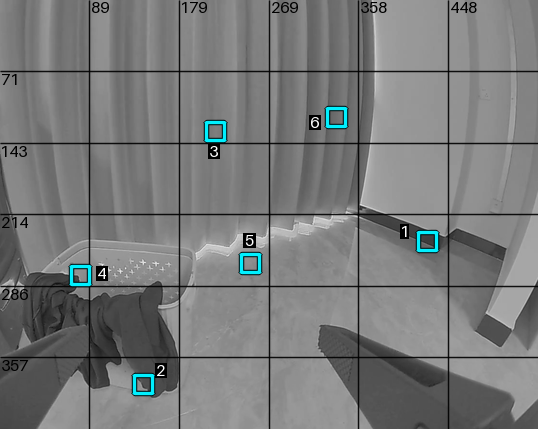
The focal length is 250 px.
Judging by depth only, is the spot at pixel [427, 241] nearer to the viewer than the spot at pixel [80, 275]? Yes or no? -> No
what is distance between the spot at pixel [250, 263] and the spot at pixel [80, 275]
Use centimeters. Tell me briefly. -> Just about 84.0 cm.
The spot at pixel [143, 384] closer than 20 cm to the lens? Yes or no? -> No
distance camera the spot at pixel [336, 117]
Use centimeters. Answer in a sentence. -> The camera is 160.9 cm from the spot at pixel [336, 117].
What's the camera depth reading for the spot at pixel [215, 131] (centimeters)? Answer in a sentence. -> Its depth is about 114.0 cm.
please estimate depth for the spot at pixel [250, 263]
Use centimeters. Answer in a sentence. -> I'd say 128.7 cm.
